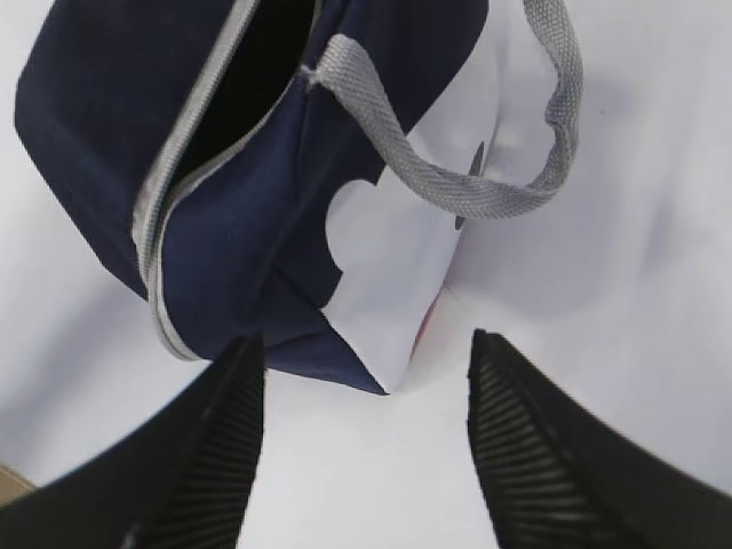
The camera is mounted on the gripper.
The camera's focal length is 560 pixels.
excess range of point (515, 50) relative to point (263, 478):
10 centimetres
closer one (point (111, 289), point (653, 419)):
point (653, 419)
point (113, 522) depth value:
6 centimetres
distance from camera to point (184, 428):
8 centimetres
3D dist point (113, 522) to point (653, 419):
30 centimetres
